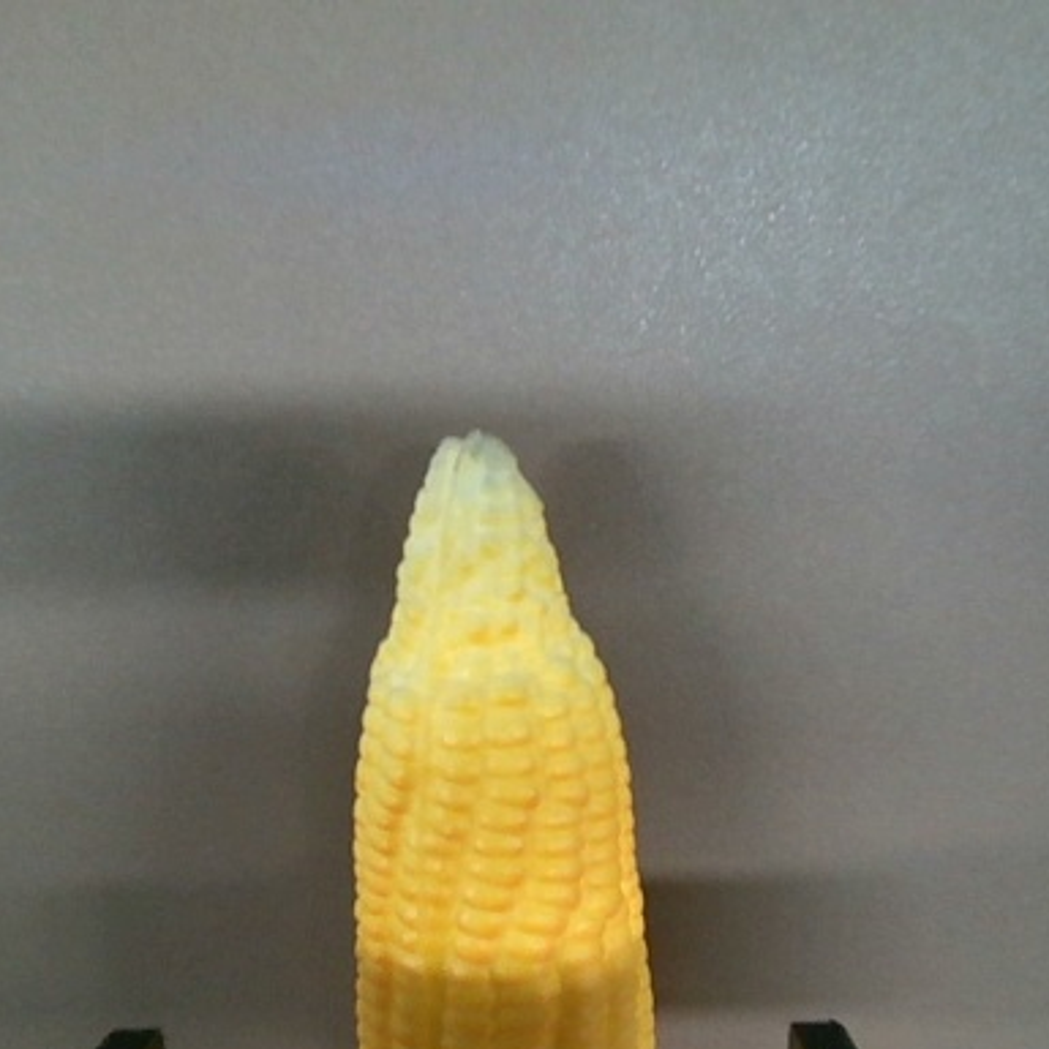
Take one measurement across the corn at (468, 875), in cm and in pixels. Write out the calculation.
Real span ≈ 4.1 cm
Edge pixels: (358, 881), (636, 866)
Span in pixels = √((636 - 358)² + (881 - 866)²) = 278 px
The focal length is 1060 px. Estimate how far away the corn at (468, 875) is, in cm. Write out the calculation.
Depth = focal length · real span / span in pixels = 1060 · 4.1 / 278 = 15.6 cm
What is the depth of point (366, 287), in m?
0.165
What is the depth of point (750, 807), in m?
0.186
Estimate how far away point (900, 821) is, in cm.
18.6
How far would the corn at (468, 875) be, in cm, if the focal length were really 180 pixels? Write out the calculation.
Depth = focal length · real span / span in pixels = 180 · 4.1 / 278 = 2.7 cm
